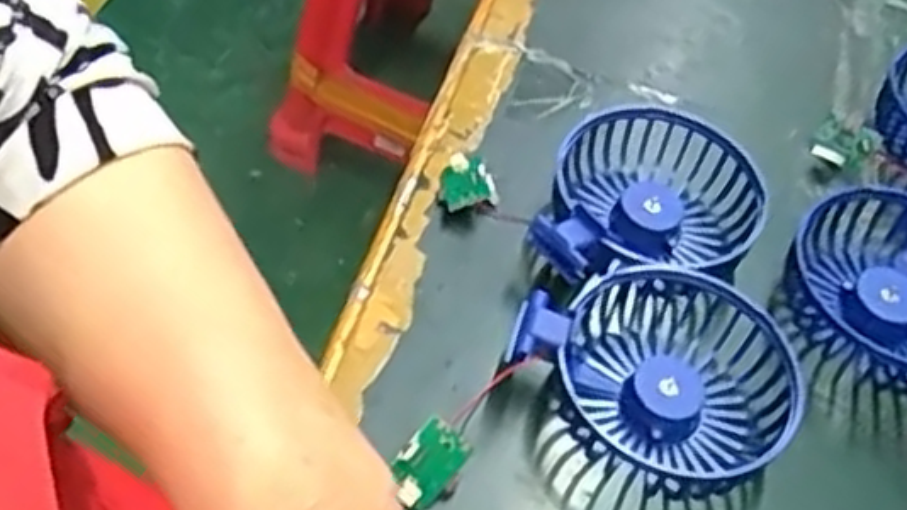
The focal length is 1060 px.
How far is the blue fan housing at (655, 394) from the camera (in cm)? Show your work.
Endpoints: (505, 357), (796, 359)
Physical span ~ 11.2 cm
Span in pixels = sqrt((796 - 505)**2 + (359 - 357)**2) = 291 px
Distance from the camera = focal length * physical span / span in pixels = 1060 * 11.2 / 291 = 40.8 cm
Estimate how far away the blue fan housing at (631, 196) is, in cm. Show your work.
Endpoints: (533, 220), (765, 218)
Physical span ~ 9.9 cm
Span in pixels = sqrt((765 - 533)**2 + (220 - 218)**2) = 232 px
Distance from the camera = focal length * physical span / span in pixels = 1060 * 9.9 / 232 = 45.2 cm
